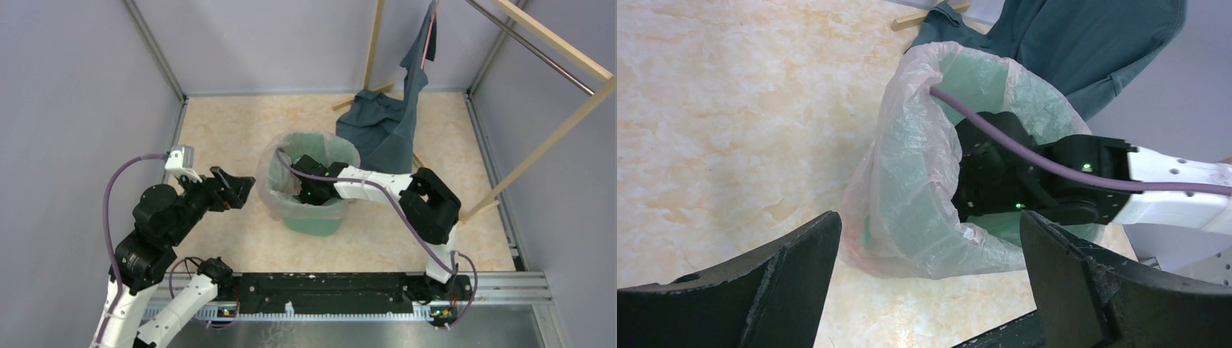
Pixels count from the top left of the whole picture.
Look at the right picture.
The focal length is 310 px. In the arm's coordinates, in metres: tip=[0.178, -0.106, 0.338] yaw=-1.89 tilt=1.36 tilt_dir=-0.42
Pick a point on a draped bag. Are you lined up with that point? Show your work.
Draped bag: pixel (907, 181)
Where the gripper would land if lowered straight down: (815, 289)
Gap right in the image: about 0.018 m
Gap up in the image: about 0.052 m
Image right, in the arm's axes = (cos(yaw), sin(yaw)) = (cos(-1.89), sin(-1.89)) = (-0.314, -0.949)
Image up, in the arm's axes = (-sin(yaw), cos(yaw)) = (0.949, -0.314)
Move = gap right * image right + gap up * image up = 0.018 * (-0.314, -0.949) + 0.052 * (0.949, -0.314) = (0.044, -0.033) m
New position = tip + move = (0.178, -0.106) + (0.044, -0.033) = (0.222, -0.139) m
Length of the move = sqrt(0.044^2 + (-0.033)^2) = 0.055 m
Lined up (within 0.02 m)? 0.055 >= 0.02, so no
